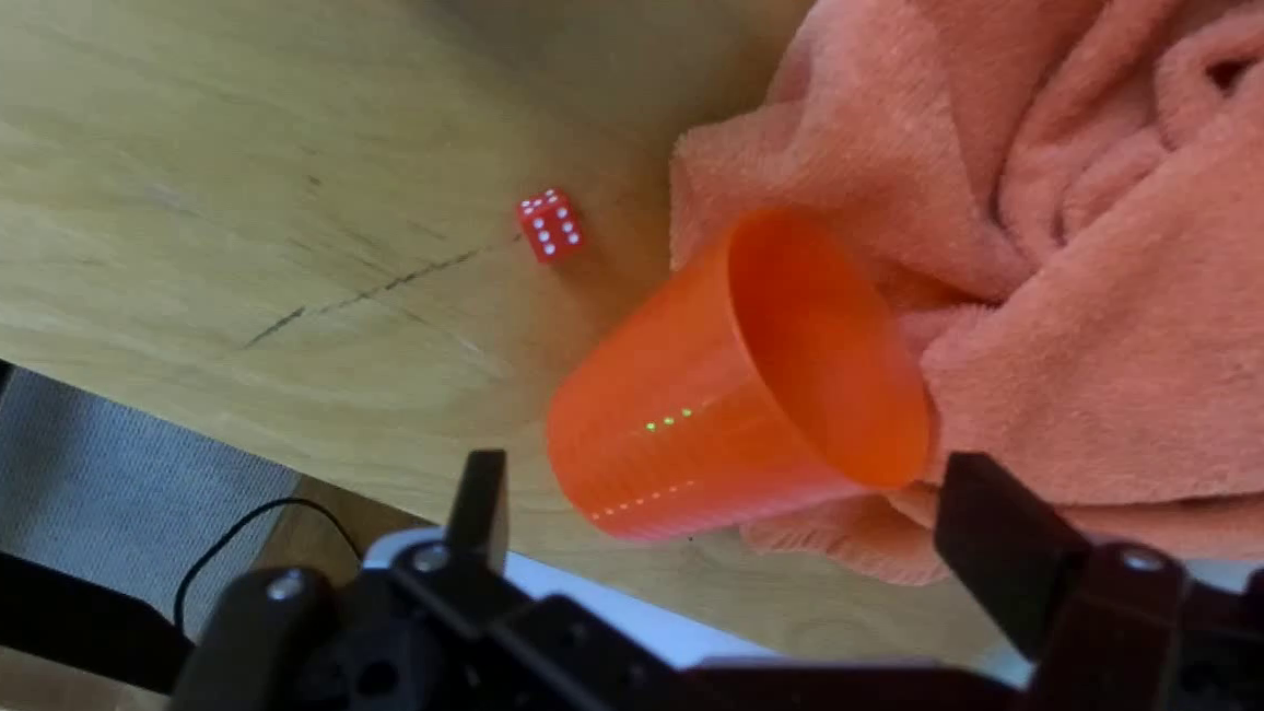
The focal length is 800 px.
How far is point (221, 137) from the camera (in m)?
0.213
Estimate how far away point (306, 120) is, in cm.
21.4
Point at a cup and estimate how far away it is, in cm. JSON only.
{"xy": [663, 406], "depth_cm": 19.1}
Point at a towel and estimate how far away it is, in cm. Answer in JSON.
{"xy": [1100, 361], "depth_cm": 19.3}
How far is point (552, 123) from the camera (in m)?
0.224
